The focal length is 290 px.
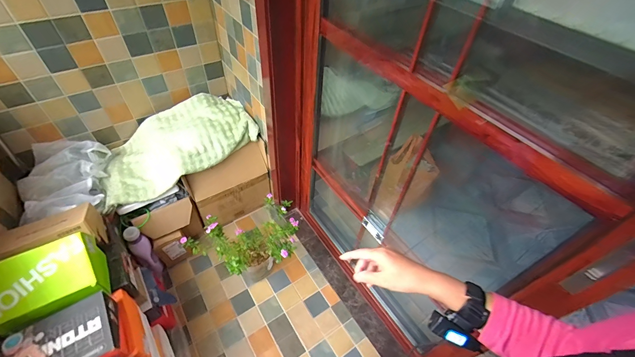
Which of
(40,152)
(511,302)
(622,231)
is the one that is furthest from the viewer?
(40,152)

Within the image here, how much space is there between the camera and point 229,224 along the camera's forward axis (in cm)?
175.6

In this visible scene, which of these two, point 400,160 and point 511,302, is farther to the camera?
point 400,160

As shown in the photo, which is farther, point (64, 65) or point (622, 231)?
point (64, 65)

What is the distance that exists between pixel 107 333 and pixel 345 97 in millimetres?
1569

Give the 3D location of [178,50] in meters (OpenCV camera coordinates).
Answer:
(-0.690, -0.636, 1.453)

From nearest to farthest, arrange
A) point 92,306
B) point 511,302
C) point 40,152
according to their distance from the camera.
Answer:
point 511,302 → point 92,306 → point 40,152

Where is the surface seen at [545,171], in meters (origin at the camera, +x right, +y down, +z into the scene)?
(0.429, -0.014, 0.550)

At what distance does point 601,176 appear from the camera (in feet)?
1.635

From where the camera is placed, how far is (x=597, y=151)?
6.448 ft

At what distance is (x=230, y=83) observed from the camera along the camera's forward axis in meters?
1.630

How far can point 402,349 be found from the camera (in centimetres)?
135.2

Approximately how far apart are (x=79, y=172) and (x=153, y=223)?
0.383 meters

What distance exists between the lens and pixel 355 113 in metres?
1.799

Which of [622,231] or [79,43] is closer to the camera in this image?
[622,231]

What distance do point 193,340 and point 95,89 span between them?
4.092 feet

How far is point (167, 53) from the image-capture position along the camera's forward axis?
1.436 m

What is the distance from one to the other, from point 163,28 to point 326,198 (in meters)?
1.258

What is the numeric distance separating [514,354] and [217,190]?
1384mm

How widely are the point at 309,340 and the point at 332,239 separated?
516 millimetres

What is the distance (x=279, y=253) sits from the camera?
1.200m

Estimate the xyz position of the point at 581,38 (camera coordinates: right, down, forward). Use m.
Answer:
(1.364, -0.725, 1.514)

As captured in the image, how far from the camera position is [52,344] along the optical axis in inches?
31.88
